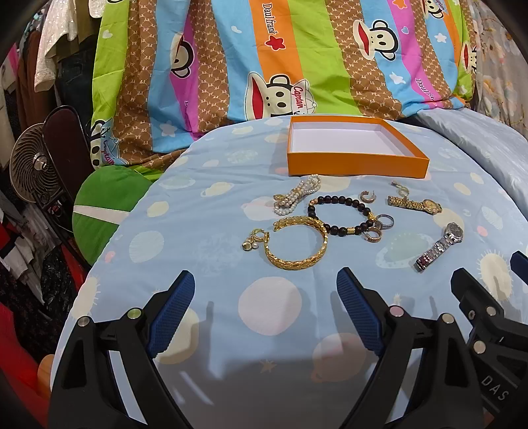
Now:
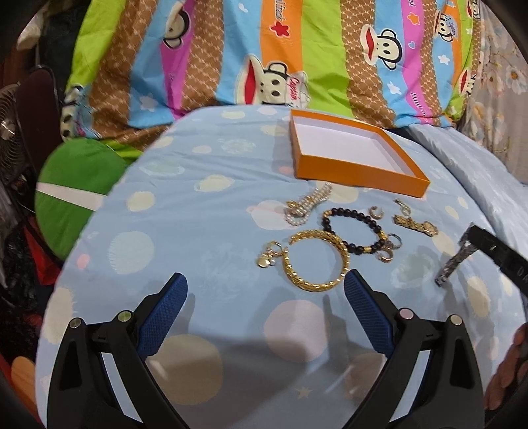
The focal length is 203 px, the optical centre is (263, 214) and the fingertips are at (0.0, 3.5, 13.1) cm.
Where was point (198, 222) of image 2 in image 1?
[200, 220]
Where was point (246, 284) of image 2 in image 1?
[229, 264]
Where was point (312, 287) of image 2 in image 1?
[286, 265]
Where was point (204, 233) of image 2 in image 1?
[203, 227]
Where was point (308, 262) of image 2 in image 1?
[290, 245]
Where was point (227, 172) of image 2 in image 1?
[229, 179]
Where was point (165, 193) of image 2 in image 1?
[177, 201]
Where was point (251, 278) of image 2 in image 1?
[235, 259]
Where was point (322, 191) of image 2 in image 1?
[307, 183]
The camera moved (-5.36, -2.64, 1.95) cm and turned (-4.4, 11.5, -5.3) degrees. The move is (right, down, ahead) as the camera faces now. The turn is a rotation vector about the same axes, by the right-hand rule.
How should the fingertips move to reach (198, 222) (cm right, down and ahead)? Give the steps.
In image 1: (200, 220)
Lens distortion: small
With the camera's turn undone = (200, 220) rotated by (4.4, -11.5, 5.3) degrees = (152, 196)
Shift in x = 152 - 198 = -46 px
Pixels from centre = 152 - 263 = -111 px
Depth = (focal length * move right - pixels from centre * move ahead) / shift = (203 * (-5.36) - (-111) * 1.95) / (-46) = (-1088.08 - (-216.45)) / (-46) = -871.63 / (-46) = 18.9 cm
Right of the camera ≈ -6.3 cm
Down from the camera ≈ 0.8 cm
From the fingertips = (right, down, depth) - fingertips = (-6.3, 0.8, 18.9) - (0.0, 3.5, 13.1) = (-6.3, -2.7, 5.8) cm
Would closing now pinch that exact spot? no
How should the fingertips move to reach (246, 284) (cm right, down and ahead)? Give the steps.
In image 1: (229, 264)
Lens distortion: small
With the camera's turn undone = (229, 264) rotated by (4.4, -11.5, 5.3) degrees = (182, 245)
Shift in x = 182 - 246 = -64 px
Pixels from centre = 182 - 263 = -81 px
Depth = (focal length * move right - pixels from centre * move ahead) / shift = (203 * (-5.36) - (-81) * 1.95) / (-64) = (-1088.08 - (-157.95)) / (-64) = -930.13 / (-64) = 14.5 cm
Right of the camera ≈ -1.3 cm
Down from the camera ≈ 5.2 cm
From the fingertips = (right, down, depth) - fingertips = (-1.3, 5.2, 14.5) - (0.0, 3.5, 13.1) = (-1.3, 1.7, 1.4) cm
Would closing now pinch that exact spot? no
